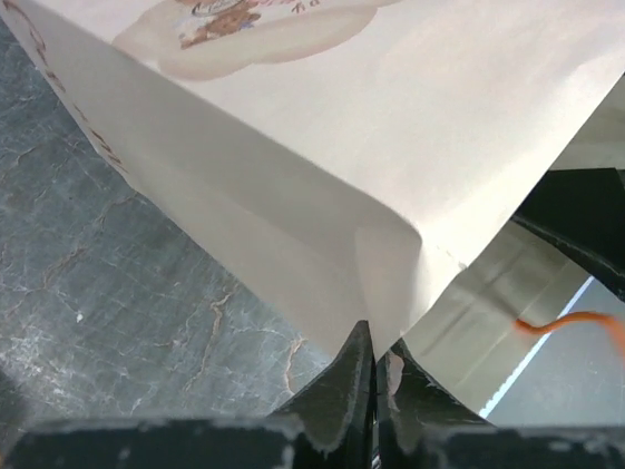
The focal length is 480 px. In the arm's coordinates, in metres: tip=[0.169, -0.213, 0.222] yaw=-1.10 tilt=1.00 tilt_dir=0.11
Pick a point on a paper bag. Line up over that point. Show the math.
Paper bag: at (339, 130)
Going straight down, the gripper lands at: (227, 303)
Gap right in the image ≈ -0.031 m, after correcting for the viewing angle (in raw pixels, the point is right of the landing spot)
Gap up in the image ≈ 0.045 m
Image right, in the arm's axes = (cos(yaw), sin(yaw)) = (cos(-1.10), sin(-1.10)) = (0.454, -0.891)
Image up, in the arm's axes = (-sin(yaw), cos(yaw)) = (0.891, 0.454)
Move = gap right × image right + gap up × image up = -0.031 × (0.454, -0.891) + 0.045 × (0.891, 0.454) = (0.026, 0.048) m
Goal = tip + move = (0.169, -0.213) + (0.026, 0.048) = (0.195, -0.165) m
Distance to move = √(0.026² + 0.048²) = 0.055 m
Lined up before the move (within 0.02 m)? 0.055 ≥ 0.02, so no
